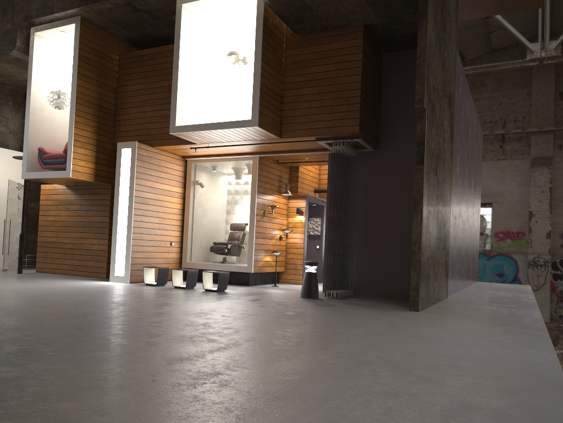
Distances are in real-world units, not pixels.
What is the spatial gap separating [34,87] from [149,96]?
2.71 metres

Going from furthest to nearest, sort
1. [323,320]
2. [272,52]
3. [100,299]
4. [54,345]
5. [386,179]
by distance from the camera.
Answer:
[386,179] > [272,52] > [100,299] > [323,320] > [54,345]

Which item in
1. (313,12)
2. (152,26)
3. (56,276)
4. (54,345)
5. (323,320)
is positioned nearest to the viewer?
(54,345)

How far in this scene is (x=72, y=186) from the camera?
12091mm

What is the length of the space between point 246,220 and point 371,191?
4.21 m

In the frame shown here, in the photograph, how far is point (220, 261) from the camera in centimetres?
1336

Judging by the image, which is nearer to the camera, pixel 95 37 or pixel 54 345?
pixel 54 345

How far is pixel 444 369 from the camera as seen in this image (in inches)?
149

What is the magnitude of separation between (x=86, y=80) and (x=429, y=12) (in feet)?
24.1

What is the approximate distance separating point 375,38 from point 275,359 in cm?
767

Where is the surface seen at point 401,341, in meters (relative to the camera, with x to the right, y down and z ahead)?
(1.22, 1.07, 4.95)

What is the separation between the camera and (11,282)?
938 cm

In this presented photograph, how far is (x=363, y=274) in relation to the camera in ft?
33.3

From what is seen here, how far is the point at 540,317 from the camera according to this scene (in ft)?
25.3

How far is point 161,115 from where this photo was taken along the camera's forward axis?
10946 mm

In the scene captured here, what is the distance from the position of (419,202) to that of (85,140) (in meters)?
7.40

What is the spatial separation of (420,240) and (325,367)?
14.9 ft

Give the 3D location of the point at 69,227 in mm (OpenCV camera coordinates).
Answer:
(-5256, -215, 12076)

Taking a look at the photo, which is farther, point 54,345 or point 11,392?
point 54,345

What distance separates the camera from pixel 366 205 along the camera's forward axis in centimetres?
1020

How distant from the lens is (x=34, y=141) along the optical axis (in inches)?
445

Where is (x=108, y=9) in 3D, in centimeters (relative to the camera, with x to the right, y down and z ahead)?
(-363, -476, 1023)

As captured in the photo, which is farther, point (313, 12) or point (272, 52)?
point (272, 52)
